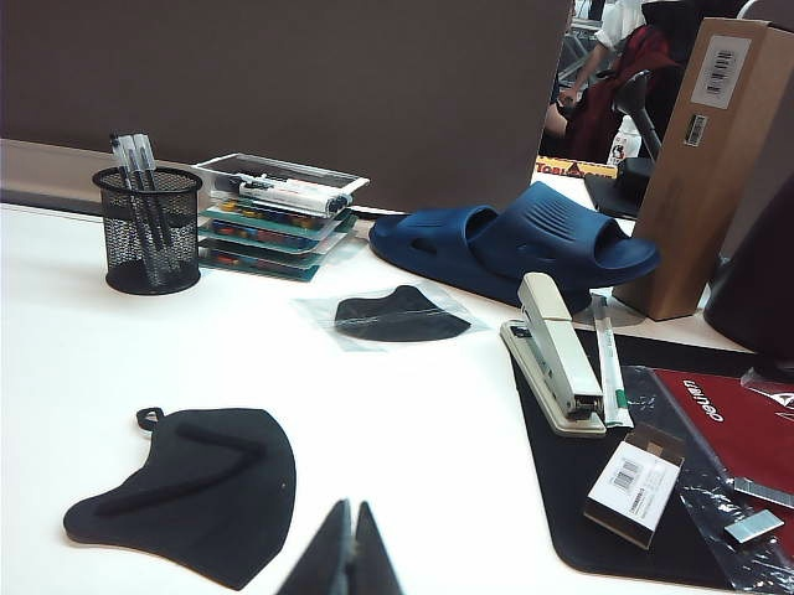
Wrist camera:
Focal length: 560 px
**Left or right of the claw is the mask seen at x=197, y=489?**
left

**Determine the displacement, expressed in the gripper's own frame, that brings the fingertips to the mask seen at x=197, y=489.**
10.8 centimetres to the left; 17.3 centimetres down; 14.7 centimetres forward

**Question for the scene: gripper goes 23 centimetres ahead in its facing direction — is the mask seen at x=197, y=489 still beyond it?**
nope

